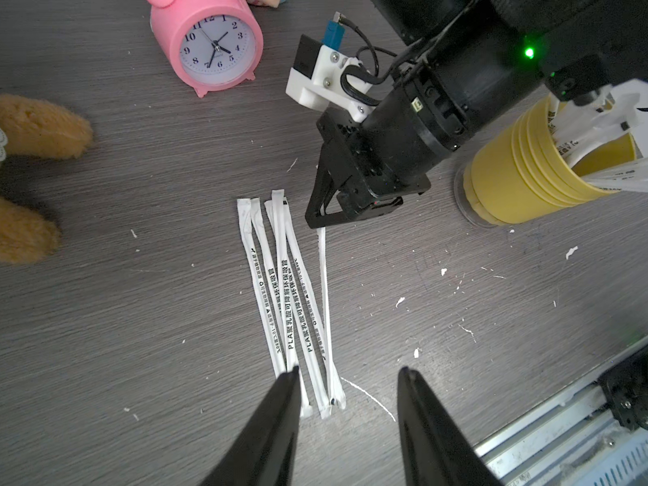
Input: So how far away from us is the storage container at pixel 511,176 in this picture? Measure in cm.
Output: 28.4 cm
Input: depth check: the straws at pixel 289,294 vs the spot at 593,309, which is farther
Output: the spot at 593,309
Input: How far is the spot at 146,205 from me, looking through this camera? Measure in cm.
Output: 31.1 cm
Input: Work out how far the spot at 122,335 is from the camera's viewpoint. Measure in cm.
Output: 28.5 cm
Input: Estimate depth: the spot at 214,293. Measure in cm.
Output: 30.5 cm
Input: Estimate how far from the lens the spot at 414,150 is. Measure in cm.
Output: 16.6 cm
